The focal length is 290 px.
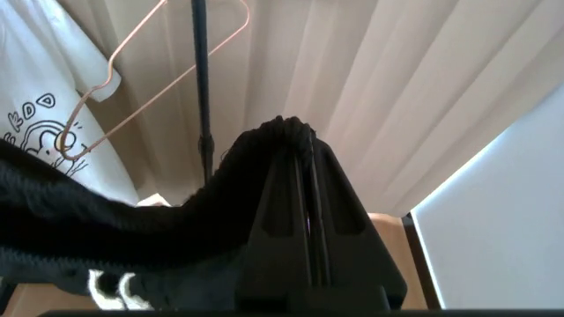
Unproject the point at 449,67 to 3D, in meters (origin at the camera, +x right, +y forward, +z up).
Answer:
(0.460, 0.784, 0.248)

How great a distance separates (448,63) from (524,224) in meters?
0.580

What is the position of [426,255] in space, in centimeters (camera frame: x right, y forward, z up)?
(68.8, 135.8, -46.3)

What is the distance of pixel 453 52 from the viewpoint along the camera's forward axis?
29.45 inches

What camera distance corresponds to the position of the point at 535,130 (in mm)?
896

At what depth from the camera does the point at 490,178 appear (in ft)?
3.430

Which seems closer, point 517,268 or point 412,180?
point 517,268

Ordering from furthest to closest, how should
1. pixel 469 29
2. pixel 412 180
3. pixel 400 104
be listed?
1. pixel 412 180
2. pixel 400 104
3. pixel 469 29

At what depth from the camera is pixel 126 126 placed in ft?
2.964

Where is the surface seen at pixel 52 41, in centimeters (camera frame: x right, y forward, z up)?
(-45.5, 56.5, 23.1)

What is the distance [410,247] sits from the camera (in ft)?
4.861

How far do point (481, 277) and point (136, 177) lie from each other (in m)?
1.368

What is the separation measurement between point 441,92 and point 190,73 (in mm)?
734

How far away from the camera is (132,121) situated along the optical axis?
2.903ft

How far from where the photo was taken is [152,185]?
46.79 inches

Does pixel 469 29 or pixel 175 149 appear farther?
pixel 175 149

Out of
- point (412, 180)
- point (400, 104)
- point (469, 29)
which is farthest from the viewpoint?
point (412, 180)

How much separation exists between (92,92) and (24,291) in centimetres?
89.5

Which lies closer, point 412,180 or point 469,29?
point 469,29

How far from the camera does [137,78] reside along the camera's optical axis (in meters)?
0.766

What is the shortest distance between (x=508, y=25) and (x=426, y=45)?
0.184m

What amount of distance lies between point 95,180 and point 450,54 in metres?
1.023

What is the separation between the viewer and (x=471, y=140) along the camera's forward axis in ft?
3.388
